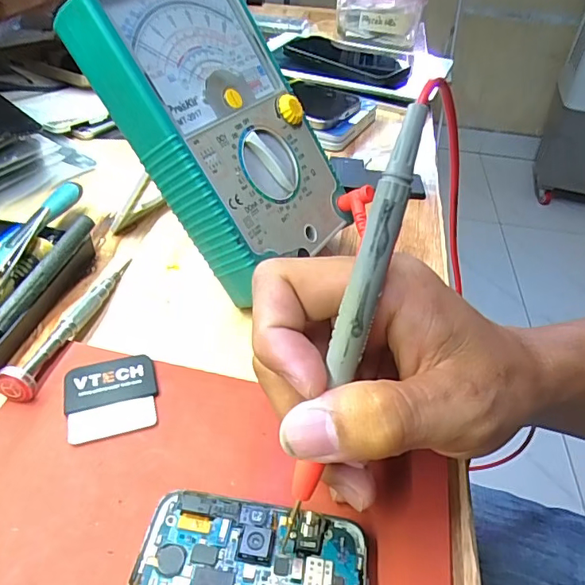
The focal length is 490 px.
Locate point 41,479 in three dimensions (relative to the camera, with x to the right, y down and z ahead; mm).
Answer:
(-98, 73, 192)

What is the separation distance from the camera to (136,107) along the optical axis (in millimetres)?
230

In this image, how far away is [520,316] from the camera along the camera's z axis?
162.0cm

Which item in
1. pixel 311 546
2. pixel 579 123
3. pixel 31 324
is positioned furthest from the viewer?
pixel 579 123

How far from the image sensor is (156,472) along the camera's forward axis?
0.646 feet

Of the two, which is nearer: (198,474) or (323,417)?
(323,417)

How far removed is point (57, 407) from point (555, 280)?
2.013 meters

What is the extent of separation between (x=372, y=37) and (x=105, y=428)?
2.288 ft

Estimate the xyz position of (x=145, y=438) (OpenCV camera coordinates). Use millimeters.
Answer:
(-62, 62, 207)

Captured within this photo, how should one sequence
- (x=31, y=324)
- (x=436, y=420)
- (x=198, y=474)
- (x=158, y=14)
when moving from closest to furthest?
1. (x=436, y=420)
2. (x=198, y=474)
3. (x=158, y=14)
4. (x=31, y=324)

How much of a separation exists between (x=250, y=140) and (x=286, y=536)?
191 millimetres

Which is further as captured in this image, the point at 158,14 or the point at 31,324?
the point at 31,324

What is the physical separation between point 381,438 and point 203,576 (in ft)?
0.263

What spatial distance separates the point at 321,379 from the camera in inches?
5.90

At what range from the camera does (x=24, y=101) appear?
436 mm

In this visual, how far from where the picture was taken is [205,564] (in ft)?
0.544

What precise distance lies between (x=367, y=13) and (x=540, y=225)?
148.4 cm

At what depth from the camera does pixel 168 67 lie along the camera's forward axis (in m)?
0.240

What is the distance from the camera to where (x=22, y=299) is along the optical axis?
9.87 inches

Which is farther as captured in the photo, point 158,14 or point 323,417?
point 158,14

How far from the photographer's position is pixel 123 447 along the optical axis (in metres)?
0.204

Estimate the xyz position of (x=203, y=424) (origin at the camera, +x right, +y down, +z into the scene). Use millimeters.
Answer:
(-39, 58, 215)

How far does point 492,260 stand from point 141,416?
1.801 m
